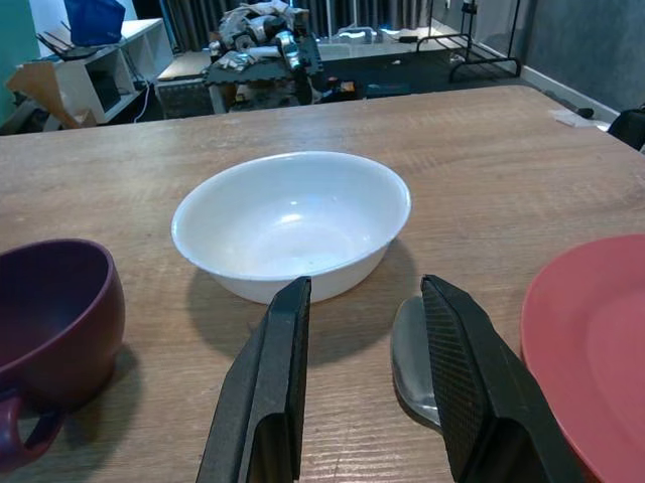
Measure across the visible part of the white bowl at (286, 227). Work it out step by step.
Physical span ~ 14.0 cm
Opposite edges: (170, 229), (404, 225)
Span in the image = sqrt((404 - 170)**2 + (229 - 225)**2) = 234 px
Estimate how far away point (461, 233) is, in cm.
30.9
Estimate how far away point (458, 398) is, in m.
0.078
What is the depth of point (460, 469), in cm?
7.6
